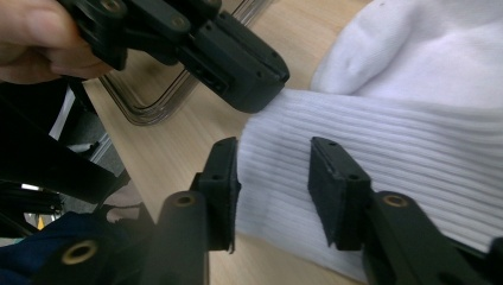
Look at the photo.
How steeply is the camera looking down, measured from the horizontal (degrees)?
58
